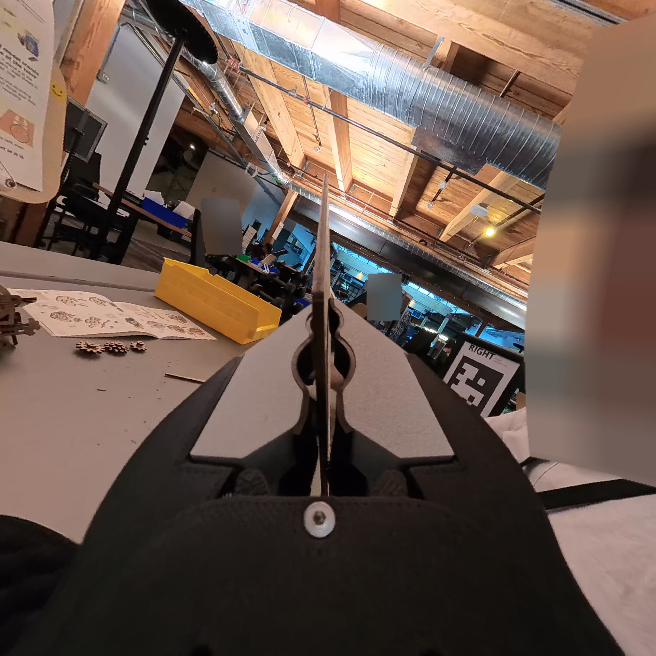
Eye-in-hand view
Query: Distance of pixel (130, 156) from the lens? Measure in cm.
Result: 173.5
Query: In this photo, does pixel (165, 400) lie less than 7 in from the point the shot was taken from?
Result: no
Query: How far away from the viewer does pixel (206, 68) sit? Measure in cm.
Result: 351.3
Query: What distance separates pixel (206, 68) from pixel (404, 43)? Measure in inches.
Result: 97.6
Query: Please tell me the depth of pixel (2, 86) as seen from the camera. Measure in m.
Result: 0.372
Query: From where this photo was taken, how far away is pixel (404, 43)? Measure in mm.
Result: 2743
